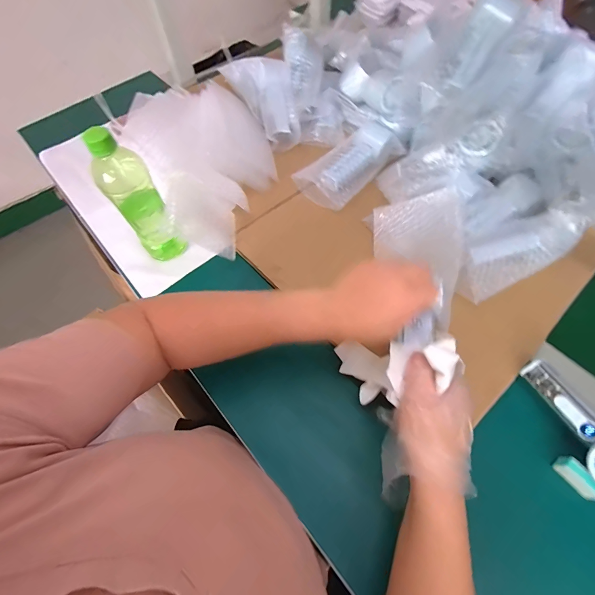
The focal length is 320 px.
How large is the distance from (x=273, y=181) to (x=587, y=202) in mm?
480

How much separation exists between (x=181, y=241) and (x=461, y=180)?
458mm

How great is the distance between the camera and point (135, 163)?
424 millimetres

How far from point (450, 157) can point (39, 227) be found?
1.64 metres

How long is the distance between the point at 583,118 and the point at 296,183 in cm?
47.1

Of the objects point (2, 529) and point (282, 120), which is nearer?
point (2, 529)

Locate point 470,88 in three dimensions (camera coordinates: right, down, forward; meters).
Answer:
(0.275, -0.332, 0.510)

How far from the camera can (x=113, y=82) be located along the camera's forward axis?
2.473 ft

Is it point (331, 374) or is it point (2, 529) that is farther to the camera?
point (331, 374)

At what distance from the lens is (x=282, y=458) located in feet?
1.27

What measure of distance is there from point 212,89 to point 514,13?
0.50 m

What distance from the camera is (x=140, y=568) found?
0.18 meters

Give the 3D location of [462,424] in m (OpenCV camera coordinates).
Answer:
(0.149, 0.115, 0.290)

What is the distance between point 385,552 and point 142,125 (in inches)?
28.42

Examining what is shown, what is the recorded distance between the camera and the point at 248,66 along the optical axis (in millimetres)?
644

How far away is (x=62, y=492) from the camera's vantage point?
0.616 ft

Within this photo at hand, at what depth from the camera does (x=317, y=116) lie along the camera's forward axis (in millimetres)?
640

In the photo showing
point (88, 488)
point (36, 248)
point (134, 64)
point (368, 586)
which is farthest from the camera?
point (36, 248)

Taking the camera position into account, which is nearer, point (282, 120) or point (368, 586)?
point (368, 586)

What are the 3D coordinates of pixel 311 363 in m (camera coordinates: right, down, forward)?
(0.019, 0.087, 0.419)

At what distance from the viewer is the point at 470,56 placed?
0.51 m

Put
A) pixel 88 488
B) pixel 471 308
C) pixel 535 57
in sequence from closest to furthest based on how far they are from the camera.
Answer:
pixel 88 488 < pixel 471 308 < pixel 535 57

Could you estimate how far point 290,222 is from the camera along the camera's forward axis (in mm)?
555
